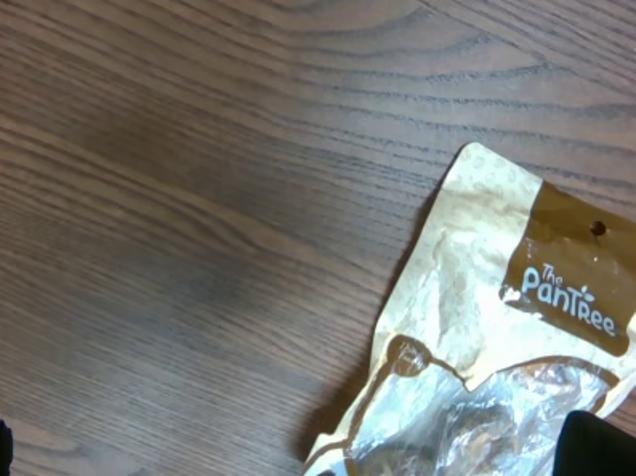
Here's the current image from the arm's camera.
Would you say the beige snack pouch is left or right of the gripper?
Right
How far past the fingertips, in the pointing direction, is the beige snack pouch?
0.139 m
